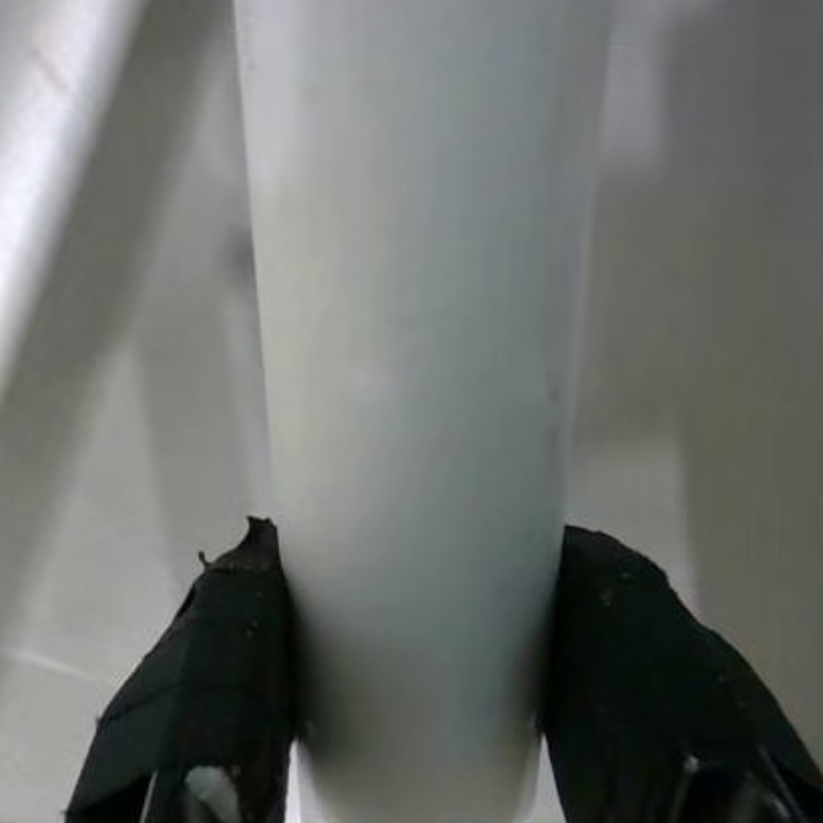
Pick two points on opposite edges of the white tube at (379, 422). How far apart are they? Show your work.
Physical size ≈ 2.7 cm
Endpoints: (269, 422), (565, 422)
Size in the image = 565 - 269 = 296 px
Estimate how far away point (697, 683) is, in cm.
6.7
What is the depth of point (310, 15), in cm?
6.2
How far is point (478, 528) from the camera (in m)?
0.07
